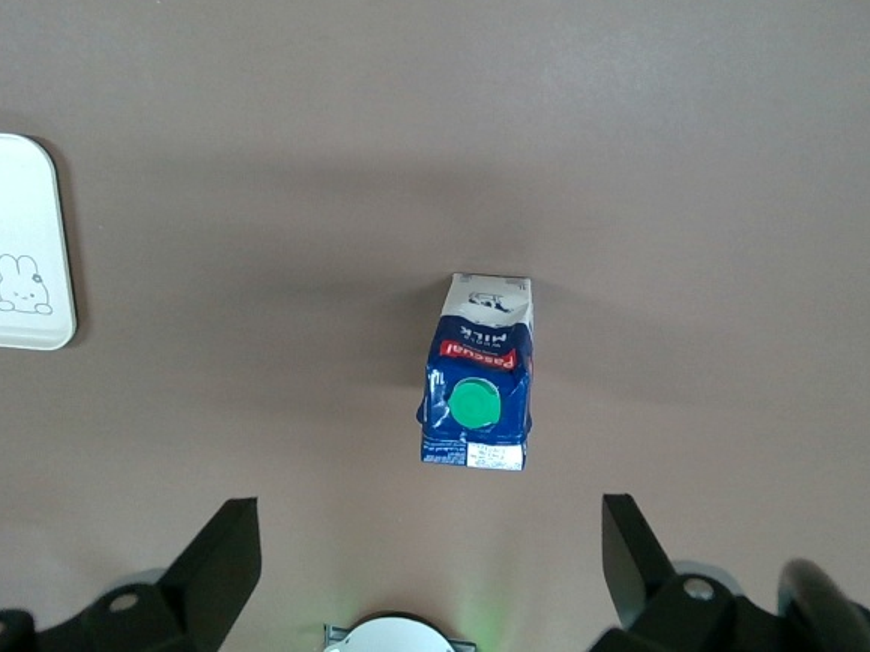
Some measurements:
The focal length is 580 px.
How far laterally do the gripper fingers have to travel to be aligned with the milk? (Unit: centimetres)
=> right by 1.9 cm
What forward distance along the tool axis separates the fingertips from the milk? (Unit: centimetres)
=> about 22.3 cm
